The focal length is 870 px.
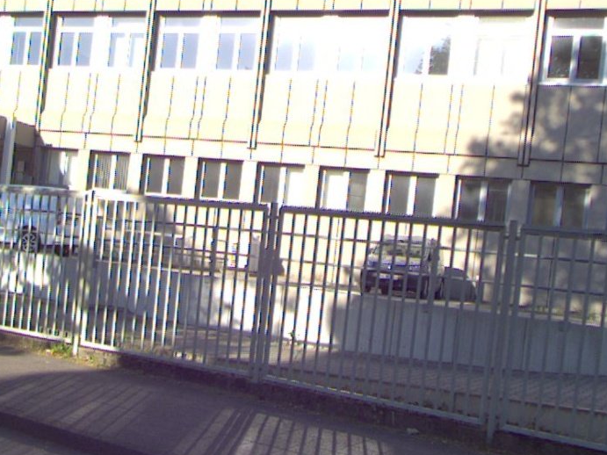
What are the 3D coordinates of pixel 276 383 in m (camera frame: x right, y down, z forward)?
(-0.30, 1.57, 9.01)

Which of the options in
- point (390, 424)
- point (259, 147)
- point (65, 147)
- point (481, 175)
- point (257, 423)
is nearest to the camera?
point (257, 423)

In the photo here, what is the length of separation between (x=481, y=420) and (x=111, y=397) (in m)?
3.48

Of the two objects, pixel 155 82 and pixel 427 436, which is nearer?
pixel 427 436

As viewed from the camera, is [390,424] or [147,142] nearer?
[390,424]

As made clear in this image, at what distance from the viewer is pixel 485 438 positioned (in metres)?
7.87

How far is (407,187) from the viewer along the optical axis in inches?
1368

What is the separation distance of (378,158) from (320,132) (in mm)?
2265

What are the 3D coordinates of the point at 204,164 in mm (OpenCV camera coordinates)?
(-3759, -2261, 32422)

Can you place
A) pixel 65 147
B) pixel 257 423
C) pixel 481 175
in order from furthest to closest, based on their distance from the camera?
pixel 65 147 → pixel 481 175 → pixel 257 423

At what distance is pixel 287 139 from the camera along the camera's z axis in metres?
31.0

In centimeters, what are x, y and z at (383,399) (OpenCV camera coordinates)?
(79, 167, 879)

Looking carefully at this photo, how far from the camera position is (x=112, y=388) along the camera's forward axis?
28.5 ft

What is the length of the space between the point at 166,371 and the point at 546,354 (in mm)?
5626

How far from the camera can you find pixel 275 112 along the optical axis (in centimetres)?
3141

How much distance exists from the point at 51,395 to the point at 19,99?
29190mm

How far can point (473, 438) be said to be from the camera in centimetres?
791

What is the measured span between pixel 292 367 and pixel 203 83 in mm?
22712

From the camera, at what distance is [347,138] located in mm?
30398

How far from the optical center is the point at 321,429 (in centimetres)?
795

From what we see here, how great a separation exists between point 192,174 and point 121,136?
339 cm

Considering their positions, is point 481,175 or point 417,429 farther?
point 481,175

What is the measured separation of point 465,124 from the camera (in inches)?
1156
